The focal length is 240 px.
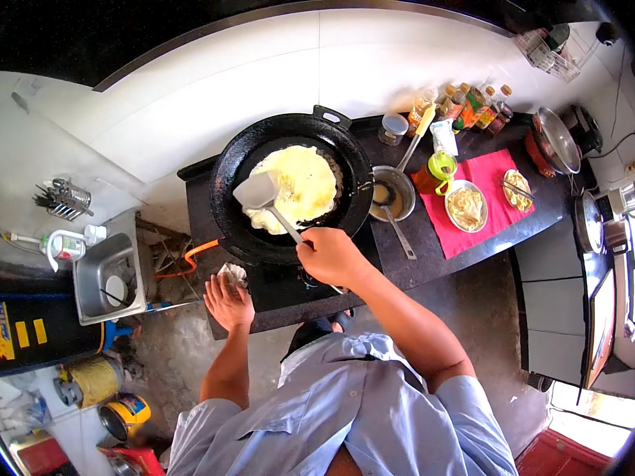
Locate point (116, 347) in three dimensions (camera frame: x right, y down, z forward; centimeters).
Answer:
(-149.7, 81.2, 121.6)

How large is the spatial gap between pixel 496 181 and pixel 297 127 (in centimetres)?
73.6

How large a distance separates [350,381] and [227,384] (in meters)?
0.223

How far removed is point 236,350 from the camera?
1.499 ft

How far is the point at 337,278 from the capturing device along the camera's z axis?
35.2cm

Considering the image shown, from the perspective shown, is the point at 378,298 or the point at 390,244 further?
the point at 390,244

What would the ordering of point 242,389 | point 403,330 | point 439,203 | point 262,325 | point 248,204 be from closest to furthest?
point 403,330 < point 242,389 < point 248,204 < point 262,325 < point 439,203

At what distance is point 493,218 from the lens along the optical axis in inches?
27.07

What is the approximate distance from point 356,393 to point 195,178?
725mm

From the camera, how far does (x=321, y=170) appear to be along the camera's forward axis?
563mm

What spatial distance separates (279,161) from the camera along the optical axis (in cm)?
56.9

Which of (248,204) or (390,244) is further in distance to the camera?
(390,244)

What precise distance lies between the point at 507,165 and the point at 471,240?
40.1 cm

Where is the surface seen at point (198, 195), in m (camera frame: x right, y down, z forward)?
(-0.377, -0.136, 0.700)

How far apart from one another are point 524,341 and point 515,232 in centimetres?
133.1

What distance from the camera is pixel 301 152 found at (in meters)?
0.577

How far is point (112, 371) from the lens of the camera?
3.318 ft

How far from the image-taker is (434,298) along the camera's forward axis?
1280 mm

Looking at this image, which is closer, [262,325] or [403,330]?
[403,330]

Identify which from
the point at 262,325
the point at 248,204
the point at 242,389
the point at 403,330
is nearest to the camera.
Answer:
the point at 403,330

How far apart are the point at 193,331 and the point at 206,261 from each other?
3.201 ft

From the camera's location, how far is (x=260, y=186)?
0.544 metres

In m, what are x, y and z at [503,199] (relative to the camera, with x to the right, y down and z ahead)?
(0.682, -0.145, 0.696)
